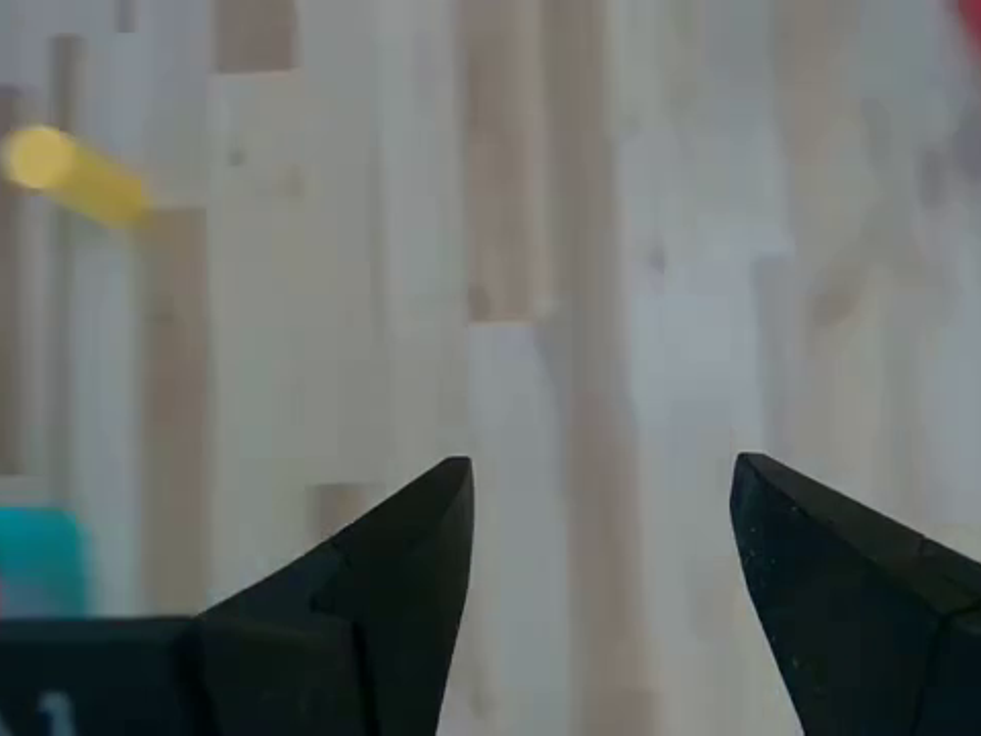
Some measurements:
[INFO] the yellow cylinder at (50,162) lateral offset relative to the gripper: 23 centimetres left.
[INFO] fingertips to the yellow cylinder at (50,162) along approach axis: 21 centimetres.
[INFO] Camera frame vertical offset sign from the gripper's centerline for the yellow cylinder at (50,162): Up.
